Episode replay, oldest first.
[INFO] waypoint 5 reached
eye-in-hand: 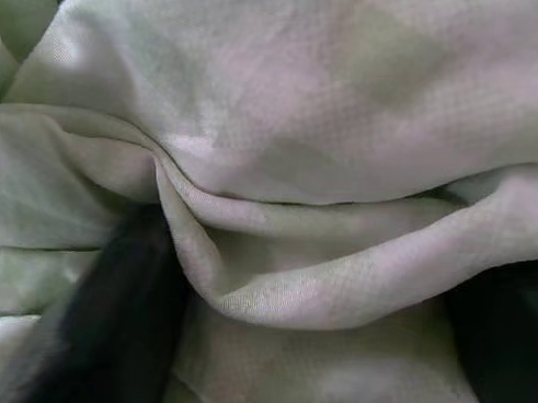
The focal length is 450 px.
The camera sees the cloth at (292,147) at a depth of 66 millimeters.
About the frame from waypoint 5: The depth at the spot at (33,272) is 81 millimeters.
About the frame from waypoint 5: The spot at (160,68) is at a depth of 69 millimeters.
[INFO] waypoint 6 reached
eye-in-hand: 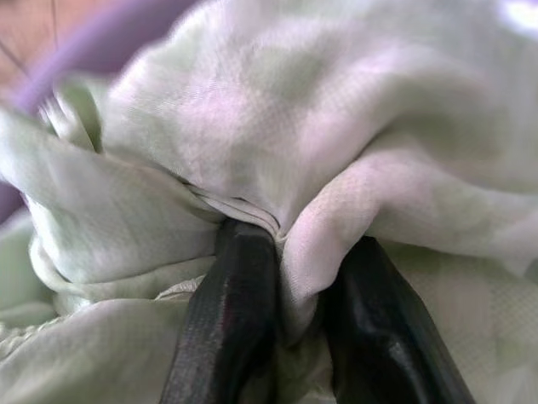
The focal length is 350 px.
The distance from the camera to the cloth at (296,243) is 63 millimeters.
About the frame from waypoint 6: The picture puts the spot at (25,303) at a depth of 99 millimeters.
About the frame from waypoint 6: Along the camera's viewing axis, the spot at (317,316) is 69 millimeters out.
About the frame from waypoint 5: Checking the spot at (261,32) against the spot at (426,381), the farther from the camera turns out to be the spot at (426,381).
